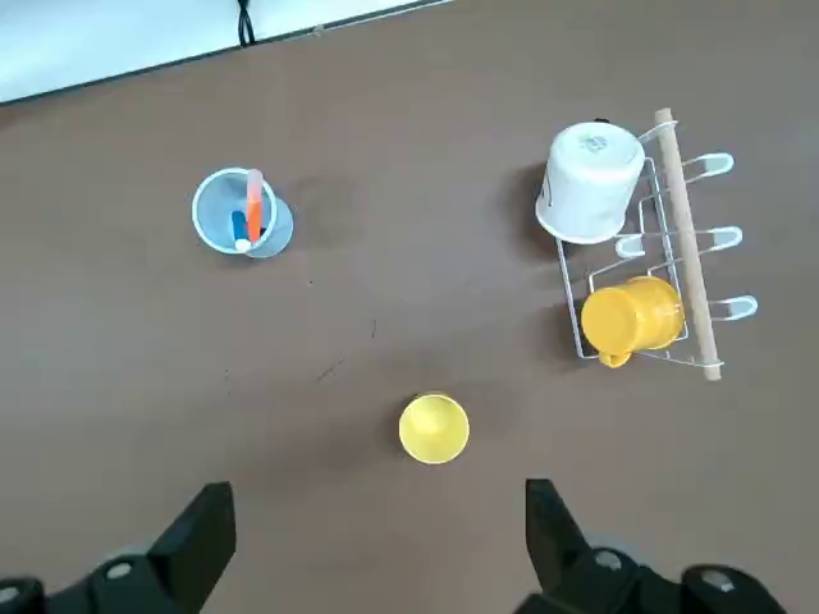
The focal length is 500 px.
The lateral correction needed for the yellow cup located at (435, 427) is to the right.
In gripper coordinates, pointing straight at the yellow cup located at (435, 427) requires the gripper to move down.
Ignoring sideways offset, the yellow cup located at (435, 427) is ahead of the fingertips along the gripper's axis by 41.2 centimeters.
